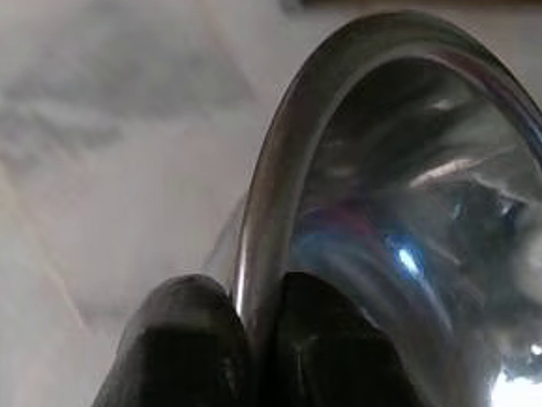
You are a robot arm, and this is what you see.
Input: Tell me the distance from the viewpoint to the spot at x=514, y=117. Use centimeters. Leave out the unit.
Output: 19.7
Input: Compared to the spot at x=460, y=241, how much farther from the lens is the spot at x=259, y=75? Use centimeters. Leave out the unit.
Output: 57.9
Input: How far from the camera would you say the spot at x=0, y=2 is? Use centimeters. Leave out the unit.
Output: 78.1
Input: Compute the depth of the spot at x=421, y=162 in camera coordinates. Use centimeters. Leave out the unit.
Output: 19.3
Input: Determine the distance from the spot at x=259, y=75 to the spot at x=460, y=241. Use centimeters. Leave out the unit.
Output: 59.8
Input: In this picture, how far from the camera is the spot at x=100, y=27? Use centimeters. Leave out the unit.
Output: 78.4
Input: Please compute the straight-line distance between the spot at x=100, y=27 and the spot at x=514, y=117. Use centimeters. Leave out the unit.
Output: 65.3
